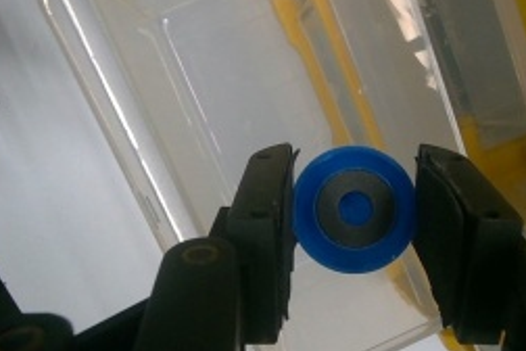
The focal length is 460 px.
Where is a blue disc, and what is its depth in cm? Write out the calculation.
Pixel: (353, 189)
Endpoints: (354, 147), (354, 272)
Size in pixels = 272 - 147 = 125 px
Real size ≈ 2.4 cm
Distance from the camera = focal length × real size / size in pixels = 460 × 2.4 / 125 = 8.8 cm
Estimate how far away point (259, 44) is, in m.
0.386
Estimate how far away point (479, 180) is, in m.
0.086
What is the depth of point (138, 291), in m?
0.397
